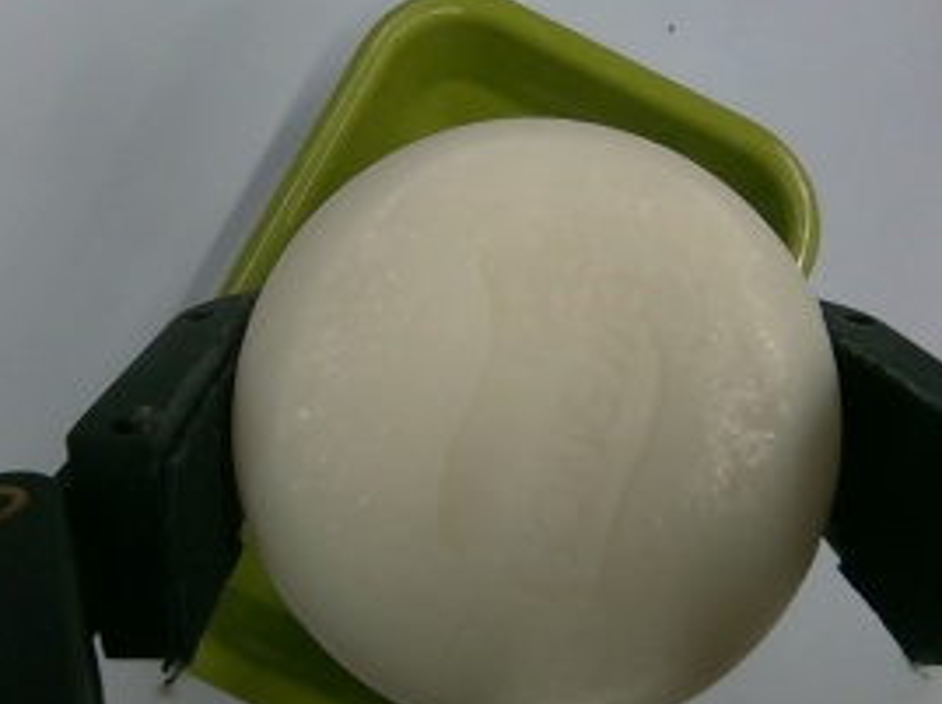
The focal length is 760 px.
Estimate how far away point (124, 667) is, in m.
0.15
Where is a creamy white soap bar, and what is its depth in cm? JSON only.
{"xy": [537, 387], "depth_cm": 7.2}
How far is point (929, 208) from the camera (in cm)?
18.3
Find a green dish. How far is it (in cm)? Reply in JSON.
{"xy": [463, 57], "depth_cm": 15.4}
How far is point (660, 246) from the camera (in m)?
0.07
